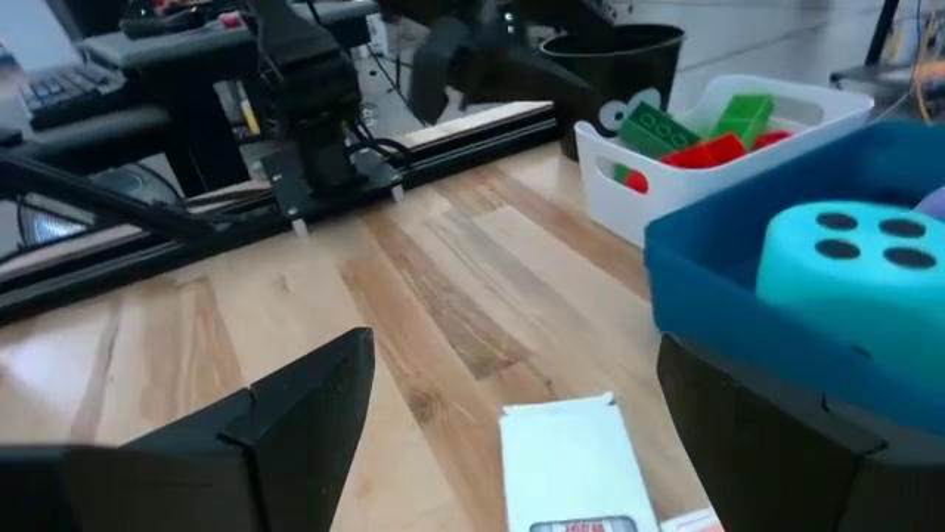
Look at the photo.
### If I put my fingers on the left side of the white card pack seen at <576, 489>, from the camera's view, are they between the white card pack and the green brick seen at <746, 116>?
no

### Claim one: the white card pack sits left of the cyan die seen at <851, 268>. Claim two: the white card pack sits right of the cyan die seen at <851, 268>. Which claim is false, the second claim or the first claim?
the second claim

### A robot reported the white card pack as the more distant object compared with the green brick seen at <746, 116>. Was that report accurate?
no

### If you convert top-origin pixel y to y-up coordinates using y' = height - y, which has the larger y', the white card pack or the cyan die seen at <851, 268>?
the cyan die

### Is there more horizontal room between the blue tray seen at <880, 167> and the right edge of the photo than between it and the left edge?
no

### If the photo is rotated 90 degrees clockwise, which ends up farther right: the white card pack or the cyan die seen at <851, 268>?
the cyan die

